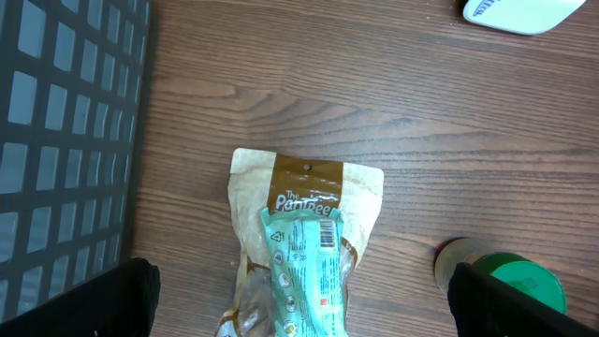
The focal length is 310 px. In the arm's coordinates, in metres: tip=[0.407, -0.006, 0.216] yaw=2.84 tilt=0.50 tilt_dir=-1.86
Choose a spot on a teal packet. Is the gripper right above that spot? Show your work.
Teal packet: at (304, 232)
Where the gripper would land: (300, 214)
Gap right in the picture: about 0.004 m
Gap up in the picture: about -0.016 m
Picture right, in the arm's axes = (cos(yaw), sin(yaw)) = (cos(2.84), sin(2.84)) = (-0.955, 0.297)
Picture up, in the arm's axes = (-sin(yaw), cos(yaw)) = (-0.297, -0.955)
Move = gap right * picture right + gap up * picture up = 0.004 * (-0.955, 0.297) + (-0.016) * (-0.297, -0.955) = (0.001, 0.016) m
Goal = tip + move = (0.407, -0.006) + (0.001, 0.016) = (0.408, 0.010) m
Distance to move = sqrt(0.001^2 + 0.016^2) = 0.016 m
Lined up (within 0.02 m)? 0.016 < 0.02, so yes
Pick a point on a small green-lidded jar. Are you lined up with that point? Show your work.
Small green-lidded jar: at (502, 265)
Where the gripper would land: (300, 214)
Gap right in the picture: about 0.154 m
Gap up in the picture: about -0.033 m
Picture right, in the arm's axes = (cos(yaw), sin(yaw)) = (cos(2.84), sin(2.84)) = (-0.955, 0.297)
Picture up, in the arm's axes = (-sin(yaw), cos(yaw)) = (-0.297, -0.955)
Move = gap right * picture right + gap up * picture up = 0.154 * (-0.955, 0.297) + (-0.033) * (-0.297, -0.955) = (-0.137, 0.077) m
Goal = tip + move = (0.407, -0.006) + (-0.137, 0.077) = (0.270, 0.071) m
Distance to move = sqrt((-0.137)^2 + 0.077^2) = 0.157 m
Lined up (within 0.02 m)? 0.157 >= 0.02, so no
